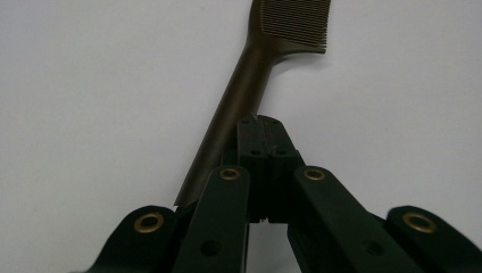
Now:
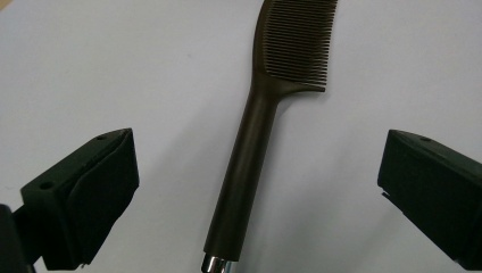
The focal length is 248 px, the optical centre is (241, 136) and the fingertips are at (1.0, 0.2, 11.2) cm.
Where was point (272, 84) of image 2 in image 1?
[268, 42]
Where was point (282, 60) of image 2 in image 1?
[280, 20]
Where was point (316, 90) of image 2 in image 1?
[315, 51]
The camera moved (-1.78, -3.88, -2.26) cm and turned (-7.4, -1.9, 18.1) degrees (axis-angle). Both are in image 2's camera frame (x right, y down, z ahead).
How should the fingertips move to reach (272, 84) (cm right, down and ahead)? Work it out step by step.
Same point in image 1: (268, 42)
Lens distortion: small
Without the rotation = (268, 42) rotated by (7.4, 1.9, -18.1) degrees = (240, -2)
Shift in y = -2 − 84 = -86 px
Pixels from centre = -2 − 136 = -138 px
Depth = (focal length × move down − pixels from centre × move ahead) ÷ shift = (248 × (-3.88) − (-138) × (-2.26)) ÷ (-86) = (-962.24 − 311.88) ÷ (-86) = -1274.12 ÷ (-86) = 14.8 cm
Right of the camera = (x − centre x) × depth ÷ focal length = (272 − 241) × 14.8 ÷ 248 = 1.9 cm
Down from the camera = (y − centre y) × depth ÷ focal length = (84 − 136) × 14.8 ÷ 248 = -3.1 cm
Offset = (right, down, depth) − fingertips = (1.9, -3.1, 14.8) − (1.0, 0.2, 11.2) = (0.9, -3.3, 3.6) cm
Would the fingertips close on that exact spot? no
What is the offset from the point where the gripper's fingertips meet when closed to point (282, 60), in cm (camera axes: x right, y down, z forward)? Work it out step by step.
Same point in image 1: (280, 20)
Lens distortion: small
Without the rotation = (280, 20) rotated by (7.4, 1.9, -18.1) degrees = (245, -30)
Shift in y = -30 − 60 = -90 px
Pixels from centre = -30 − 136 = -166 px
Depth = (focal length × move down − pixels from centre × move ahead) ÷ shift = (248 × (-3.88) − (-166) × (-2.26)) ÷ (-90) = (-962.24 − 375.16) ÷ (-90) = -1337.4 ÷ (-90) = 14.9 cm
Right of the camera = (x − centre x) × depth ÷ focal length = (282 − 241) × 14.9 ÷ 248 = 2.5 cm
Down from the camera = (y − centre y) × depth ÷ focal length = (60 − 136) × 14.9 ÷ 248 = -4.6 cm
Offset = (right, down, depth) − fingertips = (2.5, -4.6, 14.9) − (1.0, 0.2, 11.2) = (1.5, -4.8, 3.7) cm
Would the fingertips close on that exact spot? no
